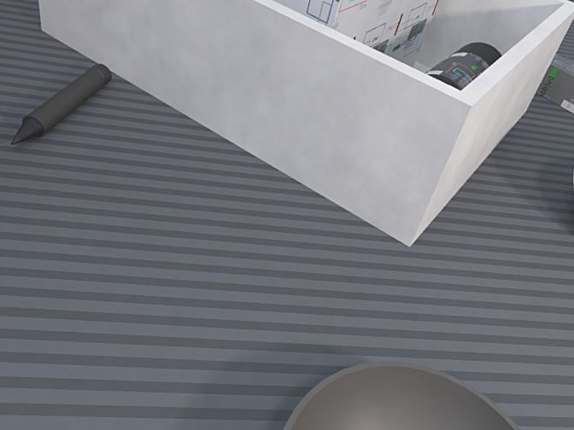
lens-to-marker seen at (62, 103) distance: 448 mm.
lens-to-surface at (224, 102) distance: 460 mm.
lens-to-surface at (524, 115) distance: 612 mm.
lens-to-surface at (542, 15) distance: 555 mm.
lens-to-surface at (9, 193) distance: 389 mm.
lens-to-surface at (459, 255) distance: 420 mm.
